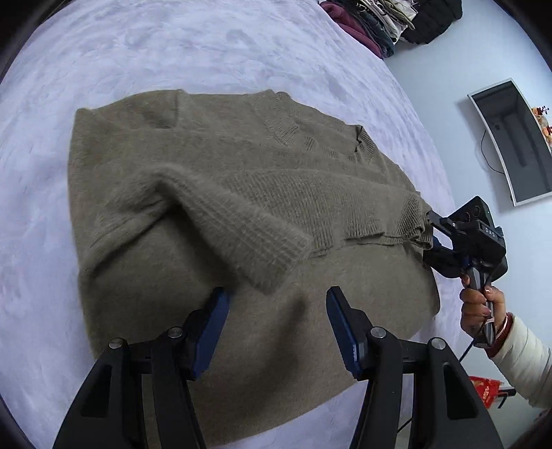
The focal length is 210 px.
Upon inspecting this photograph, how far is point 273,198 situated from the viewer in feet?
0.479

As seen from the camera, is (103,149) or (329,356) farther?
(329,356)

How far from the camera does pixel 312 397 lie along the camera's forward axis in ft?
0.450

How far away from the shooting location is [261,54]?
19.7cm

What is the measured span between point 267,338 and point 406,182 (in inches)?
12.97

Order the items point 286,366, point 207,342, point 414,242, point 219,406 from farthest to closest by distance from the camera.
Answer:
point 414,242 → point 286,366 → point 219,406 → point 207,342

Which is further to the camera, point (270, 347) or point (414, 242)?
point (414, 242)

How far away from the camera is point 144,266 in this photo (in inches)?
4.32

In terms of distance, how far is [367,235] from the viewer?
204mm

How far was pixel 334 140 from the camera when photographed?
0.221 m

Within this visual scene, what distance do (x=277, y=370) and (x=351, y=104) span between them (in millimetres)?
341

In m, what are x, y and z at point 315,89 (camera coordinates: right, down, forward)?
(0.050, -0.190, 0.229)

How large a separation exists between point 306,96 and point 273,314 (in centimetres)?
23.8

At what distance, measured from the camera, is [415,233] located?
222 mm

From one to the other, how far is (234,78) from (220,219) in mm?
167

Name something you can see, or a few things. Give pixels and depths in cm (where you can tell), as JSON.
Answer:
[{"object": "olive-brown knit sweater", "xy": [214, 162], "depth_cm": 14.4}, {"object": "wall screen", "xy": [517, 141]}, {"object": "pale lavender bedcover", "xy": [173, 51]}]

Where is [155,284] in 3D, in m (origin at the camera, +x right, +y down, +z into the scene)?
(-0.073, 0.030, 0.110)

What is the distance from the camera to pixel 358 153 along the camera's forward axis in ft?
0.795
